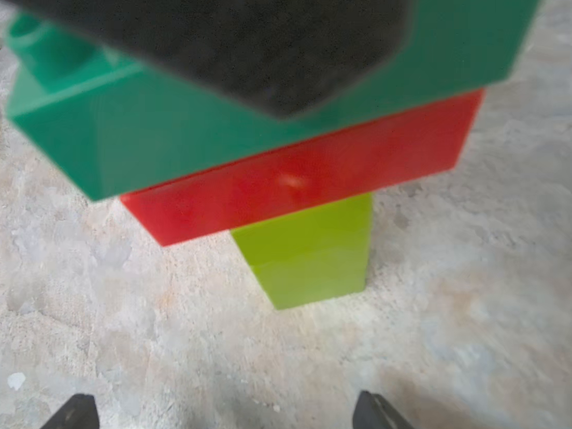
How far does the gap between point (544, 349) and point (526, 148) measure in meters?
0.065

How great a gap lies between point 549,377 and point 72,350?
0.542 ft

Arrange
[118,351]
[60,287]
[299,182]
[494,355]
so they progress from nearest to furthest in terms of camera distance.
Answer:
1. [299,182]
2. [494,355]
3. [118,351]
4. [60,287]

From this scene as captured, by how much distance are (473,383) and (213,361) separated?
0.080 metres

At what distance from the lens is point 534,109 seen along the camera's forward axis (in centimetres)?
14.9

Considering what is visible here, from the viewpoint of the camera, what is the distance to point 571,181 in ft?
0.440

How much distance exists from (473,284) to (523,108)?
0.070m

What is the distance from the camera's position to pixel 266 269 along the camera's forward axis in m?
0.097

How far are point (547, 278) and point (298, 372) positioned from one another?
80 mm

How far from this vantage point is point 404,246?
0.132 m

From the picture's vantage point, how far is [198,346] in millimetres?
129

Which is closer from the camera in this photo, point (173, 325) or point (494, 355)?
point (494, 355)

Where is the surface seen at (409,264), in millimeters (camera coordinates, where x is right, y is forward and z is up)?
(40, 129, -16)

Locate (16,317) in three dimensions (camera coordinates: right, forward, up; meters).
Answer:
(-0.133, 0.152, -0.048)

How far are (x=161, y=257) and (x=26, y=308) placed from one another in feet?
0.252

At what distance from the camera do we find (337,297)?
5.01 inches

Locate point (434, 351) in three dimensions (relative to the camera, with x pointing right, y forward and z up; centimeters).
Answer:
(4.3, 11.6, -3.8)

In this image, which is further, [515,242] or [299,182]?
[515,242]

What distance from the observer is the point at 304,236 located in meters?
0.085

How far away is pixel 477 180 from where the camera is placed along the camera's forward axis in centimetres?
14.0

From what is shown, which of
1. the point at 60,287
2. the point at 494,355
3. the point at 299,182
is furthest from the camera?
the point at 60,287

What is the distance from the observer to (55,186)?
19.1 cm

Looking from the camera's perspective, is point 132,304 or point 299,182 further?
point 132,304
